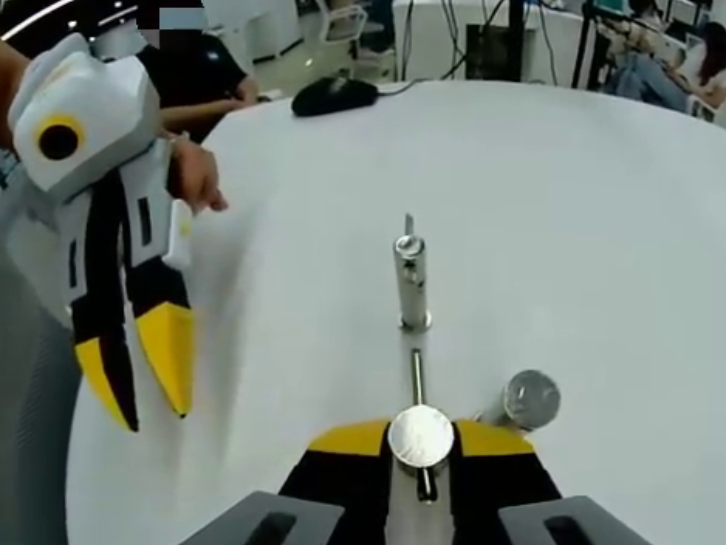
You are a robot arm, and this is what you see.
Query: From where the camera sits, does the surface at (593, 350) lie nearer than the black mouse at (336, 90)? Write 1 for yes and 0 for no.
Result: 1
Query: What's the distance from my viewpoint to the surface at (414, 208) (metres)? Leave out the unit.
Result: 0.240
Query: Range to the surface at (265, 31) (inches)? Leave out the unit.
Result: 119.3
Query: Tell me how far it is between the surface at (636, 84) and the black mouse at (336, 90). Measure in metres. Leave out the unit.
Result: 1.768
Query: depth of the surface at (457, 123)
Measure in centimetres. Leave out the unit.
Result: 31.9
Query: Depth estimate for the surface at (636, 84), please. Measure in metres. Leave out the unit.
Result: 1.050
